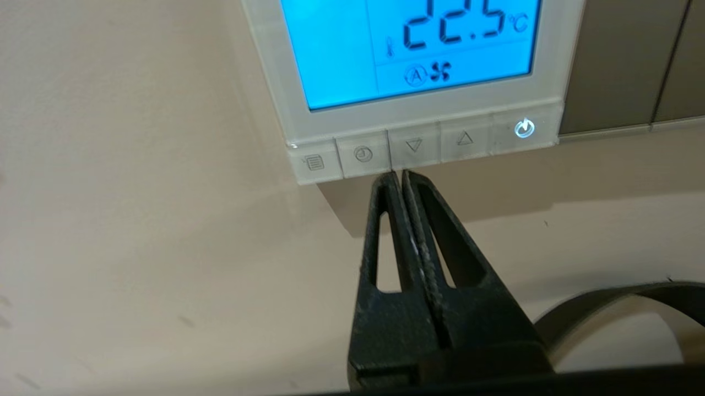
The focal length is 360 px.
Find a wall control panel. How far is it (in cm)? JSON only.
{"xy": [286, 72], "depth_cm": 9.5}
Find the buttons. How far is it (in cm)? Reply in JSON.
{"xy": [413, 146], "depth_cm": 11.0}
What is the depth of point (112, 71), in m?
0.11
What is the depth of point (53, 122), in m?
0.12
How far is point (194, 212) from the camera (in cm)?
14.3
